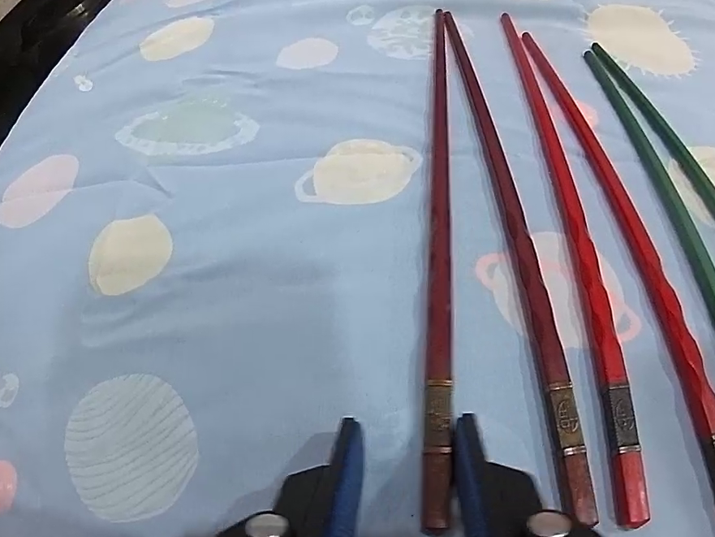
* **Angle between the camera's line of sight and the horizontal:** 57°
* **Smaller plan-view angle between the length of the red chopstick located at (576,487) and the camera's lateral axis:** 84°
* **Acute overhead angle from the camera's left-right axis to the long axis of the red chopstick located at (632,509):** 87°
